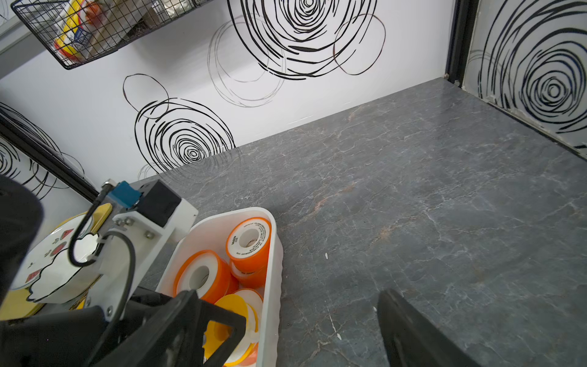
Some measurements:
Seen from the camera, the point at 227,186 lies at a depth of fifty centimetres.
Seen from the camera, the point at 480,184 lies at a depth of twenty-eight centimetres.
Seen from the camera, the point at 273,231 lies at a depth of twenty-seven centimetres.
Seen from the camera, the point at 143,305 lies at a depth of thirteen centimetres.
Seen from the camera, the point at 260,273 lies at a depth of twenty-eight centimetres.
Seen from the camera, the point at 270,129 lies at a depth of sixty-two centimetres.
